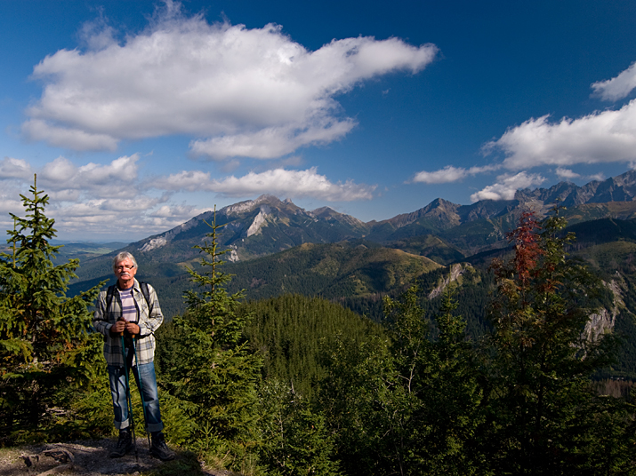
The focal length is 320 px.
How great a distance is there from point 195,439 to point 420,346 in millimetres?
12030

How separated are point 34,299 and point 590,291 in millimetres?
18145

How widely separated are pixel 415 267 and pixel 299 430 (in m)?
12.3

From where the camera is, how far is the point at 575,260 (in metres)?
11.4

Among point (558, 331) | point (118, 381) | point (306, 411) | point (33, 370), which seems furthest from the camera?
point (306, 411)

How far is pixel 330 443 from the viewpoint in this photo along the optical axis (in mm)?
16341

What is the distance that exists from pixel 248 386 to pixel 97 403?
5.67m

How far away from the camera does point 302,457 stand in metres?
15.9

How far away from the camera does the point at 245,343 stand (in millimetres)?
13941

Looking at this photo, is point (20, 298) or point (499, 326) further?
point (499, 326)

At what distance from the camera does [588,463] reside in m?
12.0

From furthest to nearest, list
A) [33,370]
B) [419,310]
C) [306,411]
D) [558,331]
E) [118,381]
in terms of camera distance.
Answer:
[419,310]
[306,411]
[558,331]
[33,370]
[118,381]

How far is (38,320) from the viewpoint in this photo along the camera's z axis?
10013mm

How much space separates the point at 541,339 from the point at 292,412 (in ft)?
57.7

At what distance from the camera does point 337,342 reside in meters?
22.2

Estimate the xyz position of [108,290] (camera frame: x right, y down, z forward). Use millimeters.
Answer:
(-4484, 1133, 6627)

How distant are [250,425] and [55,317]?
26.1ft

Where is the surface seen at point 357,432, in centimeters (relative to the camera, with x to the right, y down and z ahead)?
(204, 1032, 1701)

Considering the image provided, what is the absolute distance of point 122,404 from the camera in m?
6.77

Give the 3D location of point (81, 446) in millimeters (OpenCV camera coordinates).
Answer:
(-5577, 4913, 7289)

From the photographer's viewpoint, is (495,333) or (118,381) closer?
(118,381)

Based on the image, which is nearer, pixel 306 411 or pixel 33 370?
pixel 33 370

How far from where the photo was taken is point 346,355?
855 inches
